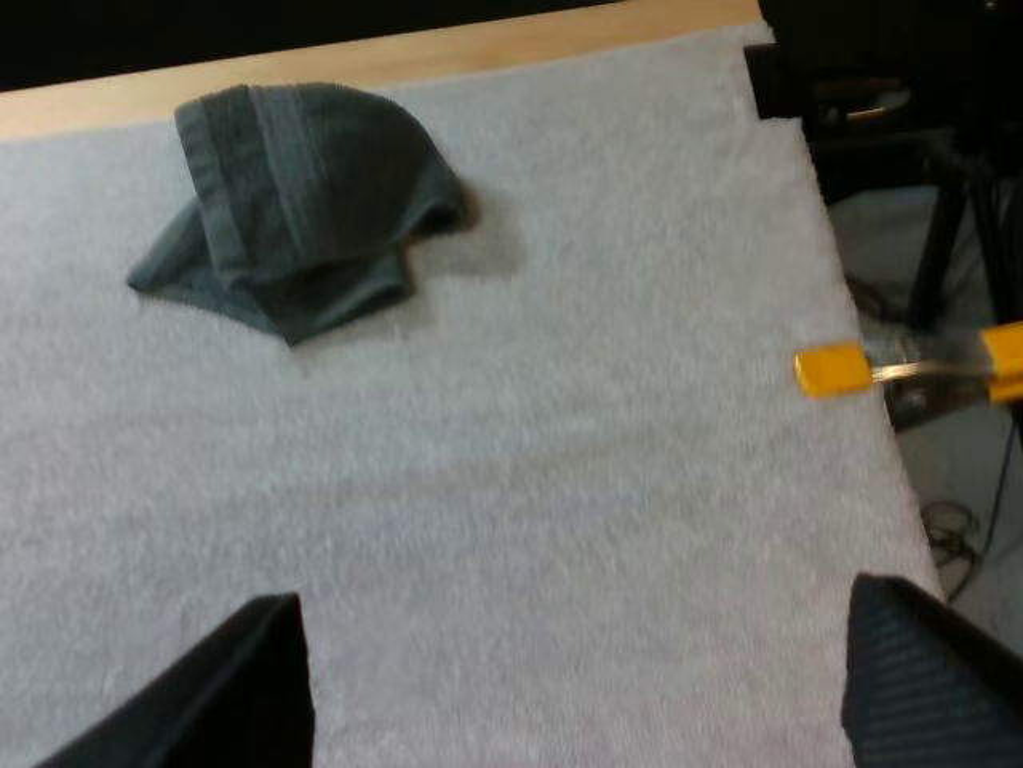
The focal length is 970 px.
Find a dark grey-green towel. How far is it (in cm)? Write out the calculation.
Pixel: (317, 180)
Endpoints: (273, 331), (344, 87)
Size in pixels = sqrt((344 - 273)^2 + (331 - 87)^2) = 254 px
Real size: about 14.0 cm
Depth = focal length * real size / size in pixels = 970 * 14.0 / 254 = 53.5 cm
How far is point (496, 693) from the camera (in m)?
0.43
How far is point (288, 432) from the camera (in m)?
0.52
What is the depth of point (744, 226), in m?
0.55
